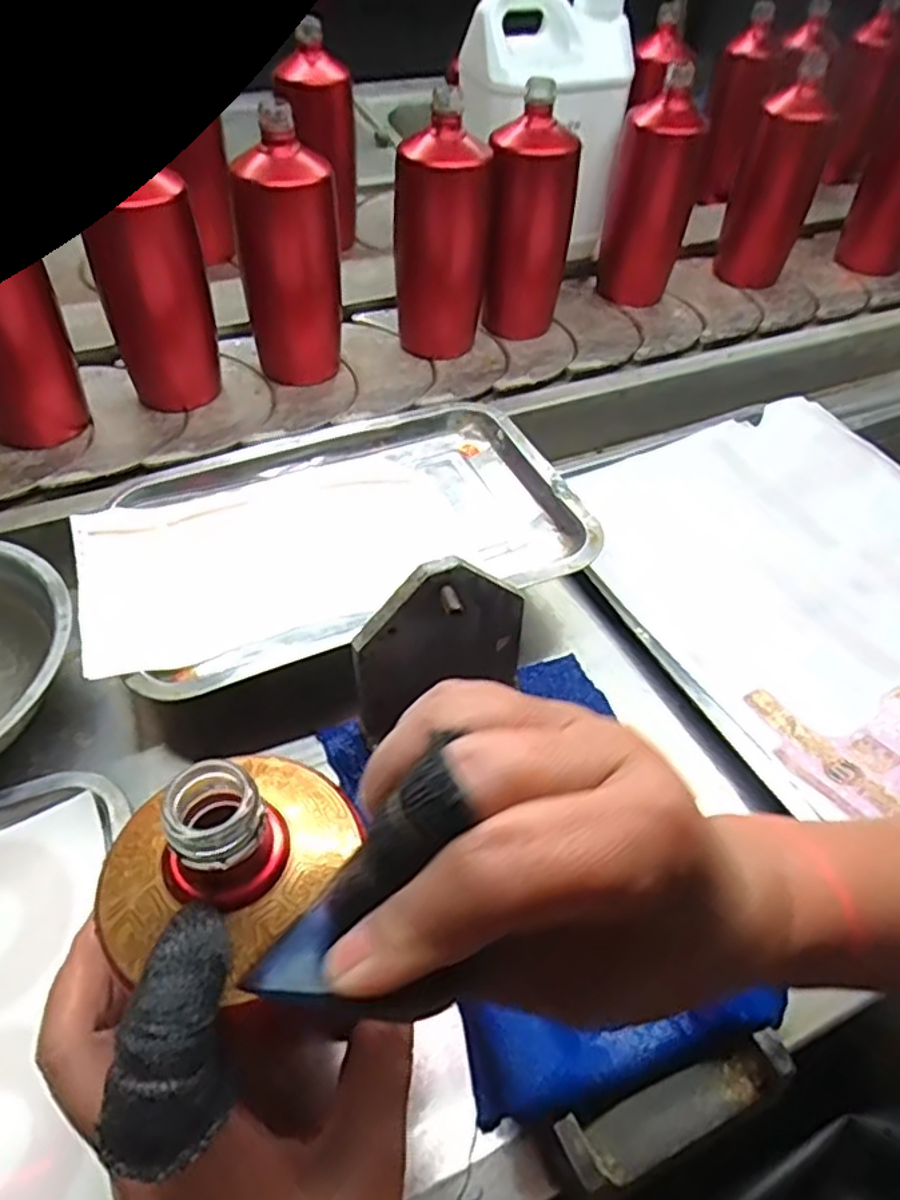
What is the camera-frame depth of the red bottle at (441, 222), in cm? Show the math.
Opposite edges: (443, 83), (435, 362)
Actual span across the line of sight ≈ 25.1 cm
Span in the image = √((443 - 435)² + (362 - 83)²) = 279 px
Focal length ≈ 750 px
Depth = focal length × actual span / span in the image = 750 × 25.1 / 279 = 67.5 cm
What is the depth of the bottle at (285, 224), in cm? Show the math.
Opposite edges: (272, 97), (302, 387)
Actual span across the line of sight ≈ 24.3 cm
Span in the image = √((302 - 272)² + (387 - 97)²) = 292 px
Depth = focal length × actual span / span in the image = 750 × 24.3 / 292 = 62.4 cm
